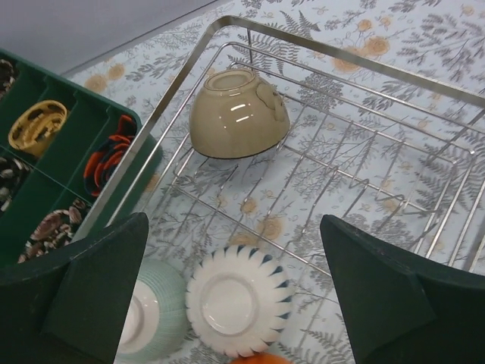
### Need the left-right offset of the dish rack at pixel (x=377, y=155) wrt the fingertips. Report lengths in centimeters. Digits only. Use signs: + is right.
17

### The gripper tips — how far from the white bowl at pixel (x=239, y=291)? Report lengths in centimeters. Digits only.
15

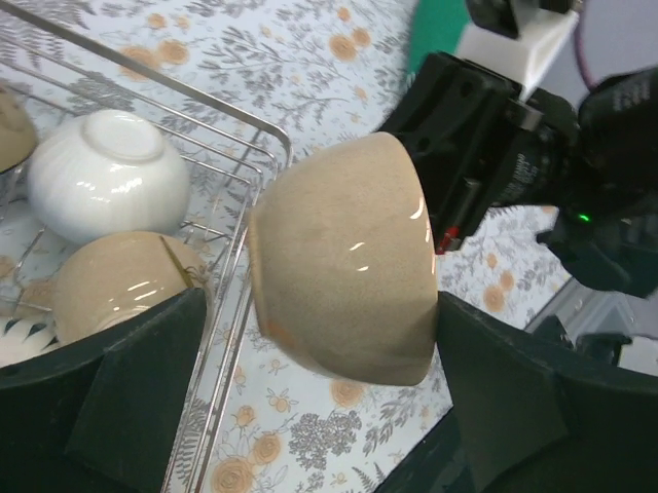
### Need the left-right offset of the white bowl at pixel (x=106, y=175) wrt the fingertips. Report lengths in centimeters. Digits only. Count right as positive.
-15

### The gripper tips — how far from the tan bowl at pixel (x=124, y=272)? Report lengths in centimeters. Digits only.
17

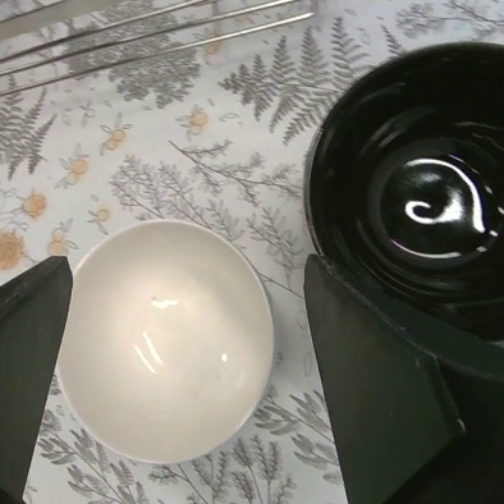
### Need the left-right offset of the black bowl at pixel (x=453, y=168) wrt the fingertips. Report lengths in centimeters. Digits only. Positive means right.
12

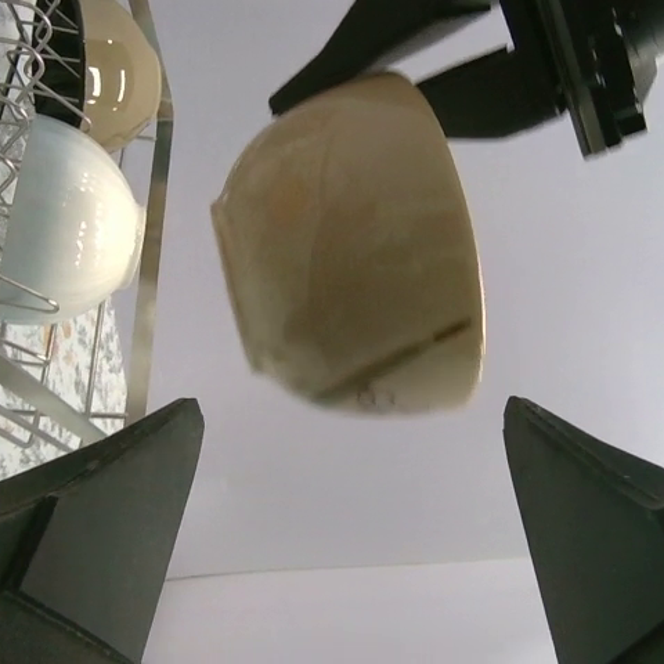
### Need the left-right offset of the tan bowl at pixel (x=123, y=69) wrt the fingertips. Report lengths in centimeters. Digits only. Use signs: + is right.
-14

